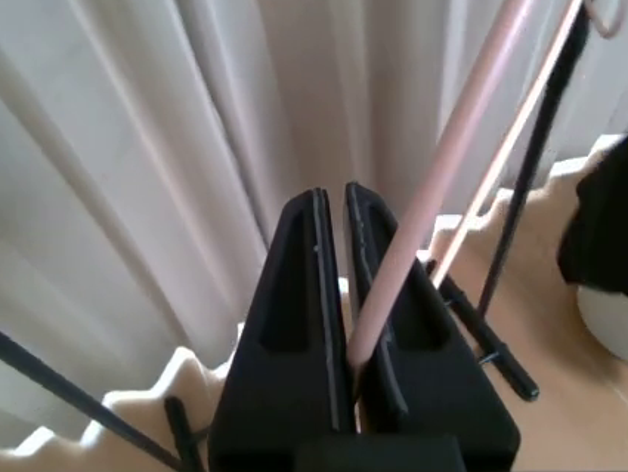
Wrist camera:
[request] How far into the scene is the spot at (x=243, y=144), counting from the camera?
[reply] 76.6 cm
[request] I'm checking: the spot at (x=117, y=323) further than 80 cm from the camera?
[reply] yes
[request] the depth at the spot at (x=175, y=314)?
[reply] 99.1 cm
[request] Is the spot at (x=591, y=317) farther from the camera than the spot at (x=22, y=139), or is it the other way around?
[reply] the spot at (x=591, y=317)
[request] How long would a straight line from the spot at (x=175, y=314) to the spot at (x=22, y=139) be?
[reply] 47.7 cm
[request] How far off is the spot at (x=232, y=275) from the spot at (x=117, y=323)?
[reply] 25.5 cm
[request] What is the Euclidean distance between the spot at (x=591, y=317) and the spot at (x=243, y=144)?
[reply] 91.6 cm
